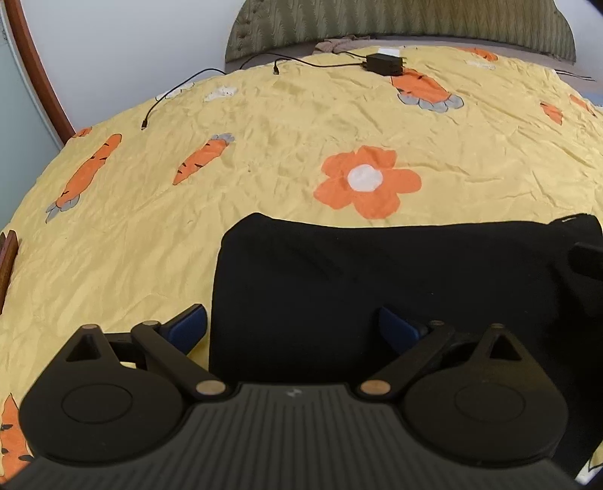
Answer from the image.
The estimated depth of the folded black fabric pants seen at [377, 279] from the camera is 15 cm.
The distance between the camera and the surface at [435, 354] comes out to 7 cm.
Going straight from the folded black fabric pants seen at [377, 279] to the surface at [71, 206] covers 42 cm.
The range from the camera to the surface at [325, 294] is 15 cm.
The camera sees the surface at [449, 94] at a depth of 34 cm.
